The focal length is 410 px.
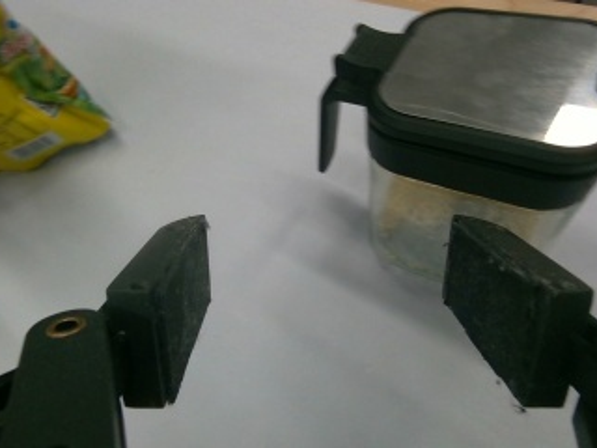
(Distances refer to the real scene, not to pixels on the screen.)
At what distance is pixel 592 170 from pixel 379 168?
0.059 metres

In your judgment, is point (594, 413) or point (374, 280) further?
point (374, 280)

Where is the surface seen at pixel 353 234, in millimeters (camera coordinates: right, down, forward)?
(27, 5, 196)

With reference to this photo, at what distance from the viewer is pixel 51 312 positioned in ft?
0.651

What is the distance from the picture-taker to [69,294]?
204 mm

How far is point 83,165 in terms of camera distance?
26.2cm

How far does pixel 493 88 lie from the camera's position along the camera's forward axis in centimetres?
12.2

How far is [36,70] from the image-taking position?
0.235 meters

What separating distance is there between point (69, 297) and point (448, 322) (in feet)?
0.591

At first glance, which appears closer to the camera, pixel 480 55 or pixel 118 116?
pixel 480 55

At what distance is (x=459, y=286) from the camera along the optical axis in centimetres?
9.5

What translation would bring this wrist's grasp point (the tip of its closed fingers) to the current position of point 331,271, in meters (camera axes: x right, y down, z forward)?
(0.007, 0.013, 0.074)

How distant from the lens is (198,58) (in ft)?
1.035

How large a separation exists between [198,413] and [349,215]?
0.111 meters

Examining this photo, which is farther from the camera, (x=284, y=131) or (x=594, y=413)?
(x=284, y=131)

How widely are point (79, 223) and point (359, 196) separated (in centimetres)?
16.0

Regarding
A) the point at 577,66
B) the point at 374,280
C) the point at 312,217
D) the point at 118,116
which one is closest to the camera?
the point at 577,66

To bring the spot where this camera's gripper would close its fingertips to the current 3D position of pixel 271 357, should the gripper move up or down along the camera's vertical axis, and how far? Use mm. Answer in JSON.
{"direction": "down", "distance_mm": 47}

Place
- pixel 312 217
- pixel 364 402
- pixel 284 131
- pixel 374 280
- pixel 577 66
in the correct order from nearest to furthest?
1. pixel 577 66
2. pixel 364 402
3. pixel 374 280
4. pixel 312 217
5. pixel 284 131

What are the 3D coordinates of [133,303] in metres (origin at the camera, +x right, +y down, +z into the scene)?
(-0.027, 0.013, 0.066)

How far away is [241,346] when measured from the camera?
0.566ft

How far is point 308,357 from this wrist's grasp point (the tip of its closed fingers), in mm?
70

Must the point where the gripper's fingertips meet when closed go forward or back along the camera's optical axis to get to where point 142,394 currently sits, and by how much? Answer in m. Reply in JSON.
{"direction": "back", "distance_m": 0.042}

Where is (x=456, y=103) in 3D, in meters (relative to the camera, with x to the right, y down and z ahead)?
(0.047, -0.036, 0.121)

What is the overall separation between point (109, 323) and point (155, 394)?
0.015m

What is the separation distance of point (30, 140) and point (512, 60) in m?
0.257

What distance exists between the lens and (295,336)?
171 mm
